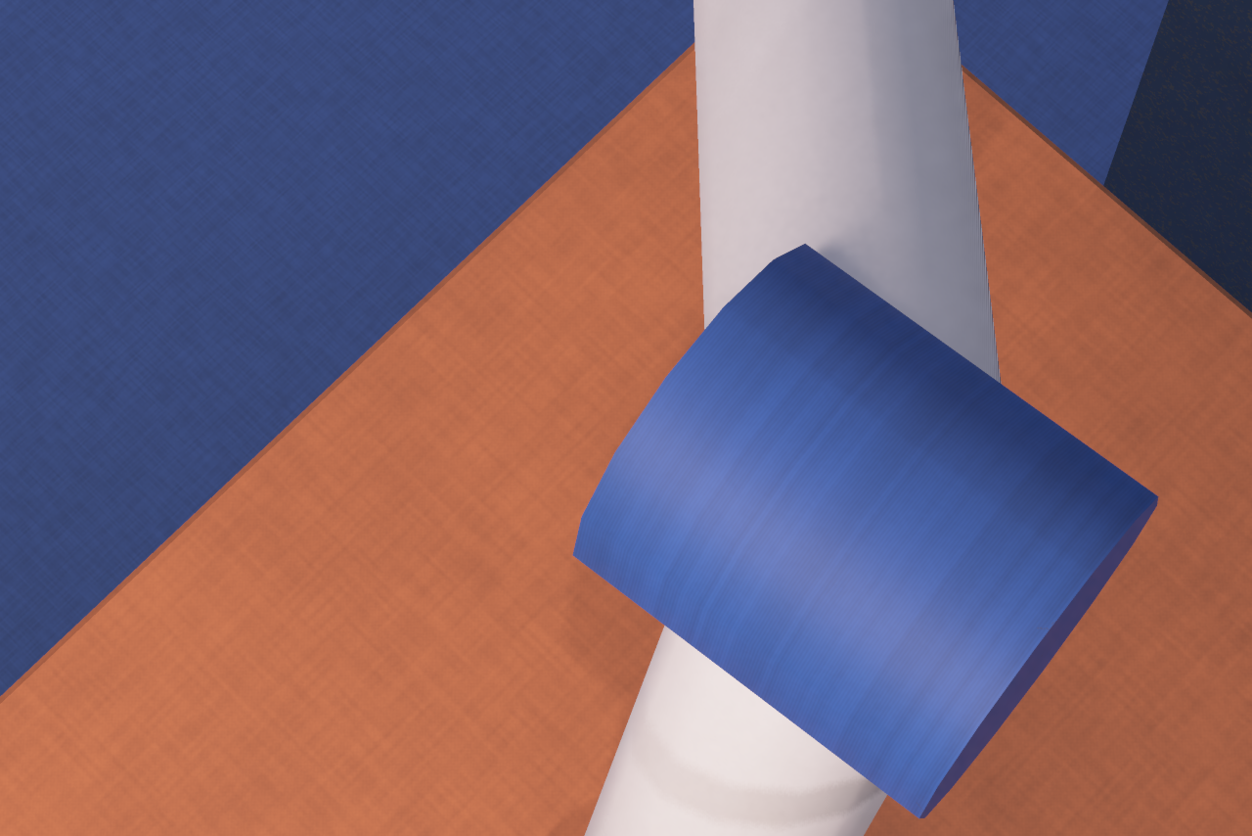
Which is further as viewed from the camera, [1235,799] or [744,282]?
[1235,799]

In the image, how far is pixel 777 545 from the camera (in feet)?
1.181

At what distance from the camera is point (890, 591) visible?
0.356 meters

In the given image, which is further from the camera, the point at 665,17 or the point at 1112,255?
the point at 665,17

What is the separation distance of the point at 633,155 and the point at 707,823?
32.2 cm

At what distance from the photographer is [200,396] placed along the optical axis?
4.519 feet

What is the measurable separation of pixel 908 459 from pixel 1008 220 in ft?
1.184

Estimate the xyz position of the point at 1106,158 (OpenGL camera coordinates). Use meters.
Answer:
(0.231, 0.125, -1.407)

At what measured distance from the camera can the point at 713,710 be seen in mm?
398

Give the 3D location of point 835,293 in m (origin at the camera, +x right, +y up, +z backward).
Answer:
(0.027, 0.016, -0.374)

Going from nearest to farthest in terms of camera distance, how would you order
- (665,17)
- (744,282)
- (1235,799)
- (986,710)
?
(986,710) → (744,282) → (1235,799) → (665,17)

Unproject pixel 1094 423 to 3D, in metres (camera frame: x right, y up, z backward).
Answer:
(0.111, -0.001, -0.695)

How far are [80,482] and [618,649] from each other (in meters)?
0.731

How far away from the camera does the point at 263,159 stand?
1.415 m

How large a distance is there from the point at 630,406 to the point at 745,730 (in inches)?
12.05

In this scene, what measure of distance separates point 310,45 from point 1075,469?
110.5 cm

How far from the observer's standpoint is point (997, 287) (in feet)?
2.316

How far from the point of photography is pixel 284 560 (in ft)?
2.256

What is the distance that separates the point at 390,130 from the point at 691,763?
1.031 metres

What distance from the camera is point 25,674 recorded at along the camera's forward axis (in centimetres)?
68.2

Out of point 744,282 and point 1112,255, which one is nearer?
point 744,282

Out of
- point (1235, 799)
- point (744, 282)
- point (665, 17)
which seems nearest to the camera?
point (744, 282)

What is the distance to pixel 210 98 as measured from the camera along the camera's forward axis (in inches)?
56.12
